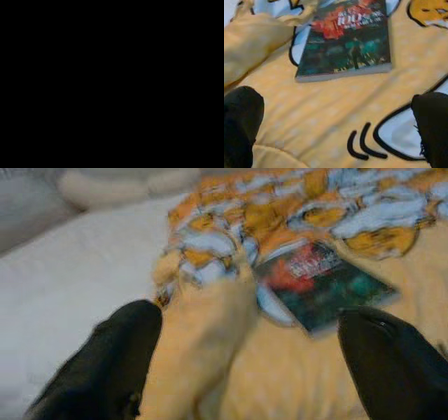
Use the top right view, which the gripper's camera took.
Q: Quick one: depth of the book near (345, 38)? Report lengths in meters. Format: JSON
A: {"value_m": 0.369}
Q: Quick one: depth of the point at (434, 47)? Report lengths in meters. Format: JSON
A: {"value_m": 0.309}
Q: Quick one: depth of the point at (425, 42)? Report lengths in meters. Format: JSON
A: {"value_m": 0.321}
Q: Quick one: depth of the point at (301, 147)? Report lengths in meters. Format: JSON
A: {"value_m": 0.268}
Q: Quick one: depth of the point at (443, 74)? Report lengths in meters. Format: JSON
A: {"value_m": 0.269}
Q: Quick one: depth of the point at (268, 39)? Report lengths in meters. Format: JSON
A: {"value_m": 0.379}
